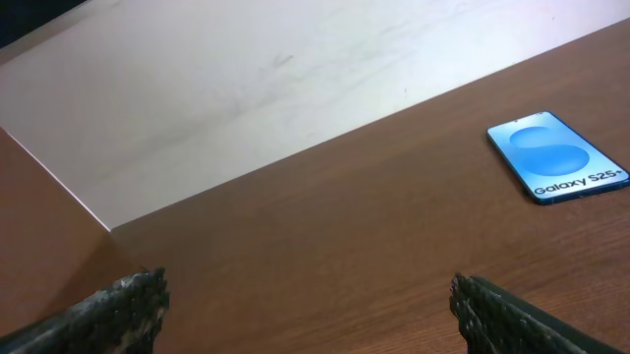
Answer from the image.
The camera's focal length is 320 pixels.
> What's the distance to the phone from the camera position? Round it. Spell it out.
Thirty-one centimetres
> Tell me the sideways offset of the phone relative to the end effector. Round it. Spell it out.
Right by twenty-five centimetres
